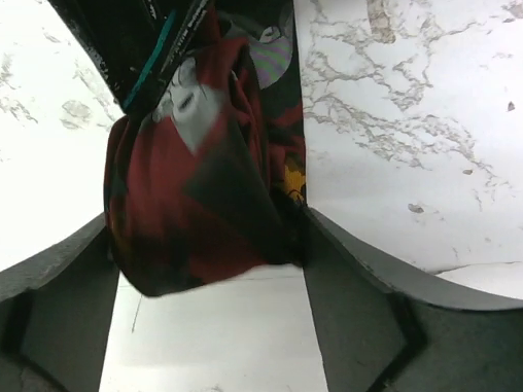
How far apart are the jaw tips and the roll at (189, 214) (inches)? Say it as you would aloud.
Answer:
one inch
